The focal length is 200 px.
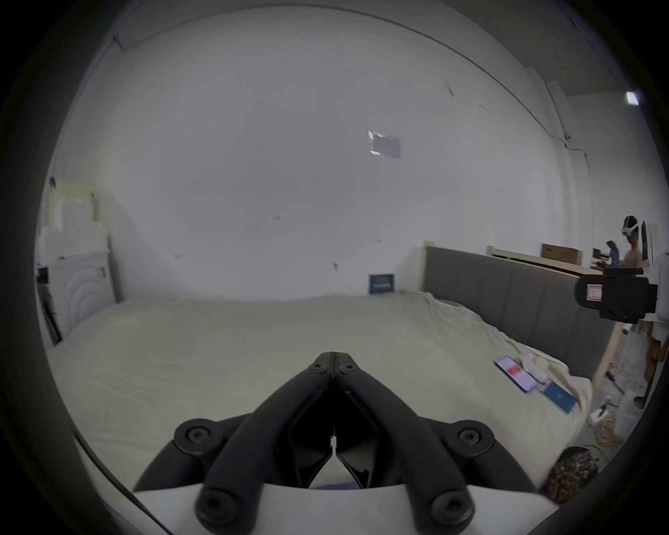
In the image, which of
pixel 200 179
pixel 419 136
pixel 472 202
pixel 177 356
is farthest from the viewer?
pixel 472 202

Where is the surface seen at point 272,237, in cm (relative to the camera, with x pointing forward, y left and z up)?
(106.9, 35.2, 17.6)

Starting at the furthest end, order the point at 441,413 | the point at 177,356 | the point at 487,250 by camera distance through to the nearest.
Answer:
the point at 487,250
the point at 177,356
the point at 441,413

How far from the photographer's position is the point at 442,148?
1176mm

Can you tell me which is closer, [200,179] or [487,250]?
[200,179]

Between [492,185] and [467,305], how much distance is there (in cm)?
133.8

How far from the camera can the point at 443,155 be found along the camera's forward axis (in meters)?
1.188

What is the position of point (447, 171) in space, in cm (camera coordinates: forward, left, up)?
(122.0, -84.5, 72.7)

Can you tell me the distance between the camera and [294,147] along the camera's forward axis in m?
0.991

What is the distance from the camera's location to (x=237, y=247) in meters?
1.035

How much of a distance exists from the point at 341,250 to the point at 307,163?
0.551 metres

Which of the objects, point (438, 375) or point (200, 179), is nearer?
point (438, 375)

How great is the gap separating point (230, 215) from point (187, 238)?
1.018ft

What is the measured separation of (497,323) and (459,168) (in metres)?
1.232

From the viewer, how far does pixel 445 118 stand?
1.126 m

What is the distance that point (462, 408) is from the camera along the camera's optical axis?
33.0 cm

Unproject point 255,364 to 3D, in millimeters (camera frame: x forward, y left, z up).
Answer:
(512, 236, -285)

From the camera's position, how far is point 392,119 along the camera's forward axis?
1063mm

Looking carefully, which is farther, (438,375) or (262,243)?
(262,243)

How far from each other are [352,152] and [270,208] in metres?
0.595

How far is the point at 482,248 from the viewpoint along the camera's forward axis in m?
1.423

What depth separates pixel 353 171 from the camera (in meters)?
1.091

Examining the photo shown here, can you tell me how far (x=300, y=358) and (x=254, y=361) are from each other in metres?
0.141
